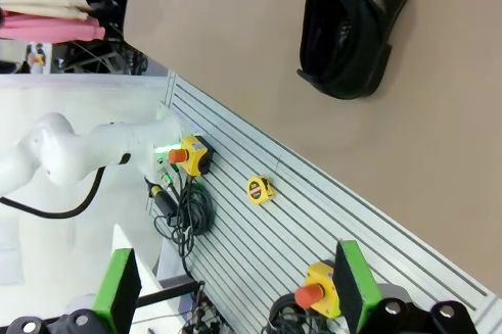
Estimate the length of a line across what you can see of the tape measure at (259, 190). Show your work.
Physical size ≈ 5.6 cm
Edges: (252, 178), (265, 200)
Apparent size = √((265 - 252)² + (200 - 178)²) = 26 px
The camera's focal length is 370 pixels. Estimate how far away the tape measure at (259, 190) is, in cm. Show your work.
Depth = focal length × physical size / apparent size = 370 × 5.6 / 26 = 79.7 cm
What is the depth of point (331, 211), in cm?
65.4
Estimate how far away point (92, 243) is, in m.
2.15
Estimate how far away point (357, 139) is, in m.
0.45
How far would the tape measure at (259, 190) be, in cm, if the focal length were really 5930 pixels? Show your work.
Depth = focal length × physical size / apparent size = 5930 × 5.6 / 26 = 1277.2 cm
